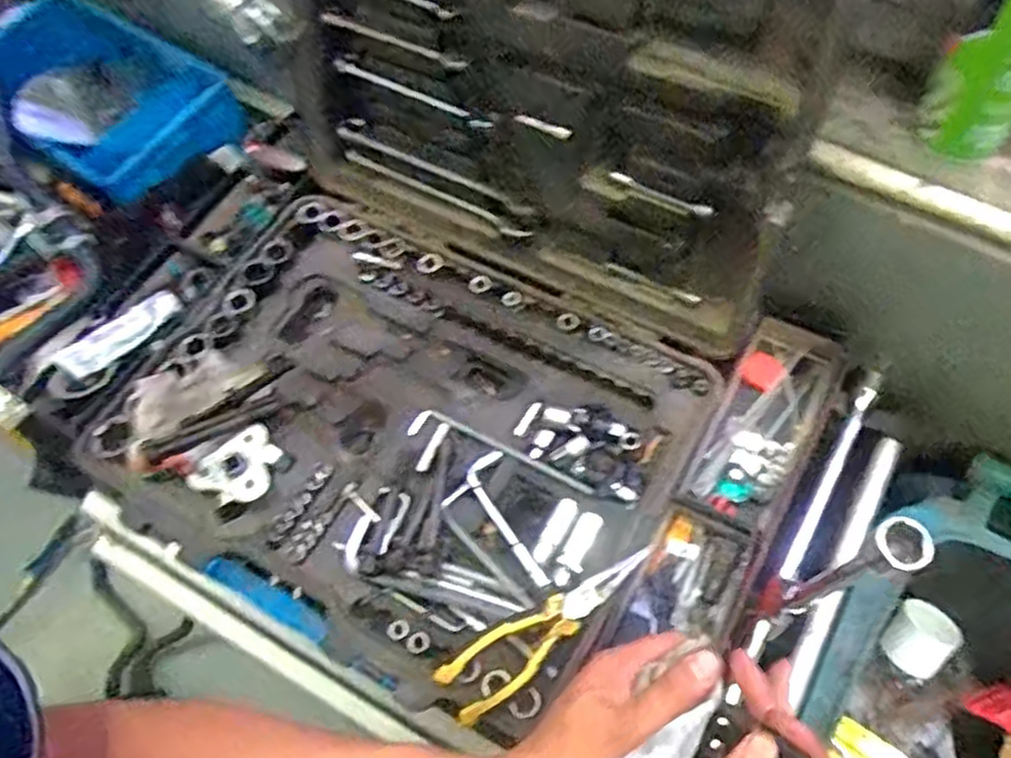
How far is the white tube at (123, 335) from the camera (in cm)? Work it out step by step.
Edges: (61, 372), (180, 300)
Physical size ~ 13.4 cm
Size in pixels = sqrt((180 - 61)**2 + (372 - 300)**2) = 139 px
Focal length ~ 750 px
Depth = focal length * physical size / size in pixels = 750 * 13.4 / 139 = 72.3 cm
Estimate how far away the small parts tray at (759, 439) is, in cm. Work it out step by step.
Edges: (809, 331), (722, 520)
Physical size ~ 18.9 cm
Size in pixels = sqrt((809 - 722)**2 + (520 - 331)**2) = 208 px
Depth = focal length * physical size / size in pixels = 750 * 18.9 / 208 = 68.1 cm
